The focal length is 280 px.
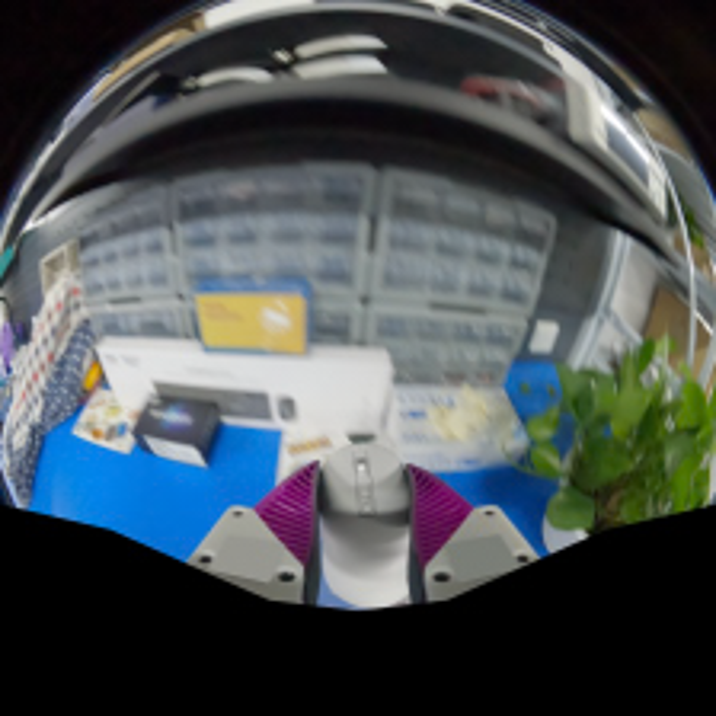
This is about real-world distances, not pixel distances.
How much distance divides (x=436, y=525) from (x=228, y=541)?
7.6 cm

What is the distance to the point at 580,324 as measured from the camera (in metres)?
0.601

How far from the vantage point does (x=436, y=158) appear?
0.396m

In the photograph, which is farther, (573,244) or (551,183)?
(573,244)

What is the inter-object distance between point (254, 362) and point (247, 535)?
30.2 centimetres

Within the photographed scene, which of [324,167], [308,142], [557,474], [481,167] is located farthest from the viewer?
[481,167]

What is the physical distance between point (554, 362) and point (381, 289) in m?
0.631

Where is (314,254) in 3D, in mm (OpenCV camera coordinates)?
(-57, -134, 346)

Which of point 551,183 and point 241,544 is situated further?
point 551,183

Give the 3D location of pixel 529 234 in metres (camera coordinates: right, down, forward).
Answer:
(0.250, -0.179, 0.325)

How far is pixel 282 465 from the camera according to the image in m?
0.376

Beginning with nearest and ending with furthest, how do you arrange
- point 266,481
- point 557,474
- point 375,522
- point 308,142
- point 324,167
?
point 375,522 → point 557,474 → point 324,167 → point 266,481 → point 308,142

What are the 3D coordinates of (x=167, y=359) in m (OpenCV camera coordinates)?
(-0.288, 0.004, 0.350)

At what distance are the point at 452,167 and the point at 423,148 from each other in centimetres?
6.5

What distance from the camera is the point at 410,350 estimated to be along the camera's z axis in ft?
1.438

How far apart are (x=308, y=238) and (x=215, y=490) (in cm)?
36.7

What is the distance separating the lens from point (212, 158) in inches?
14.46

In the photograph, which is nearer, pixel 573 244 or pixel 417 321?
pixel 417 321

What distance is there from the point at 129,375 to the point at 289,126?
20.07 inches

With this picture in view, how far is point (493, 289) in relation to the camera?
0.380 metres

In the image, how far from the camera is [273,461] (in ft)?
1.245

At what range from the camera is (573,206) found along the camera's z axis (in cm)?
41.5

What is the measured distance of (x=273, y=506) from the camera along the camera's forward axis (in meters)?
0.102
